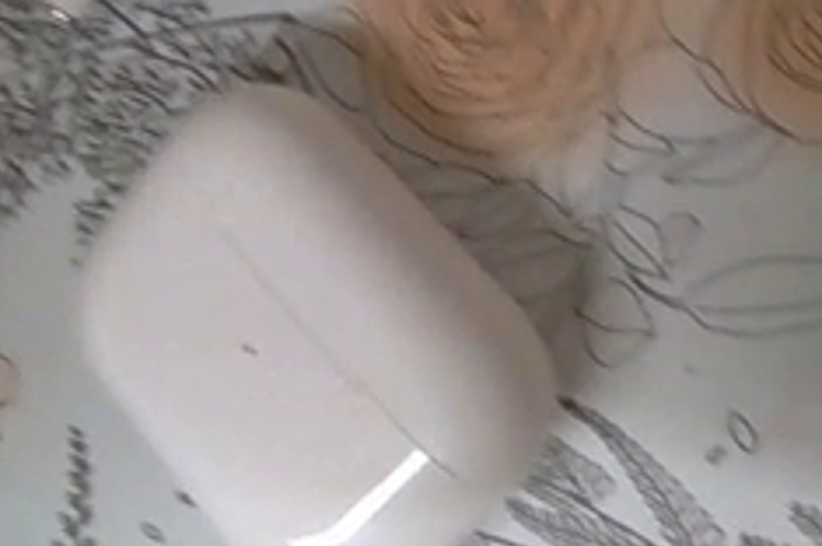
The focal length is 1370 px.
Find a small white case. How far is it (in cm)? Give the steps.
Position in the image: (344, 390)
Opposite edges: (140, 178), (469, 531)
Apparent size = sqrt((469 - 140)**2 + (531 - 178)**2) = 483 px
True size ~ 5.6 cm
Distance = focal length * true size / apparent size = 1370 * 5.6 / 483 = 15.9 cm
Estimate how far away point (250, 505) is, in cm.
15.4
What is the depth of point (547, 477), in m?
0.160
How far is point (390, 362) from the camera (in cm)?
14.7
